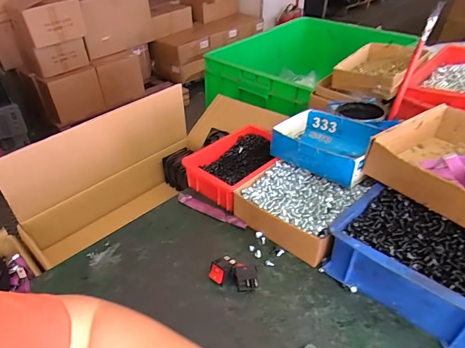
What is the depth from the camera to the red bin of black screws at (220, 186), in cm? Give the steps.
Edges: (258, 127), (201, 194)
Physical size across the view: about 16.8 cm
Size in the image = sqrt((258 - 201)^2 + (194 - 127)^2) = 88 px
Focal length: about 340 px
Distance from the camera = focal length * physical size / size in the image = 340 * 16.8 / 88 = 64.9 cm
